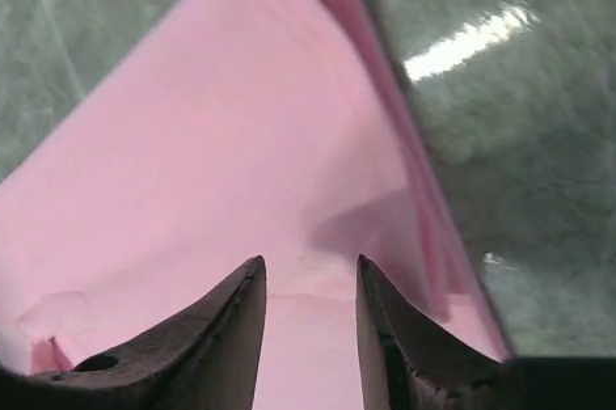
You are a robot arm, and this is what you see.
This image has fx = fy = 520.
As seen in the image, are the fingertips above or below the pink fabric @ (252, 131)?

below

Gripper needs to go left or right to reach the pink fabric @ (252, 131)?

left

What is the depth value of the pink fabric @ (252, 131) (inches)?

about 6.9 inches

